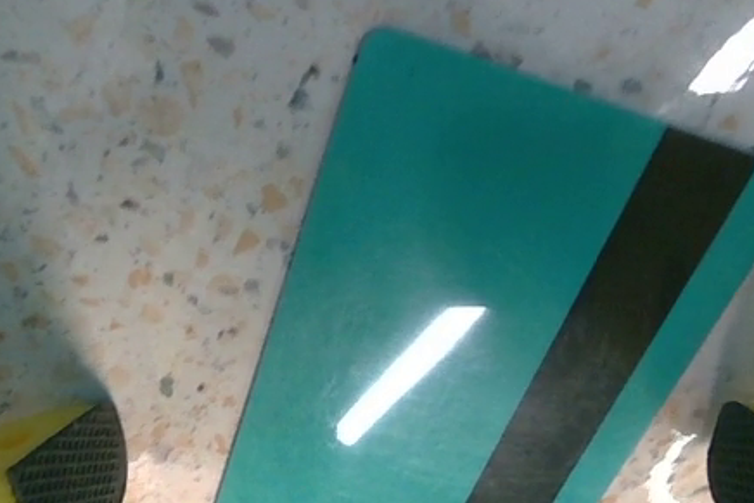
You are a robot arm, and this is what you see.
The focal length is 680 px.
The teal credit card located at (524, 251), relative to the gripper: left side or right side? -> right
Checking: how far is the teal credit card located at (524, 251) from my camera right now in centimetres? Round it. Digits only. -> 8
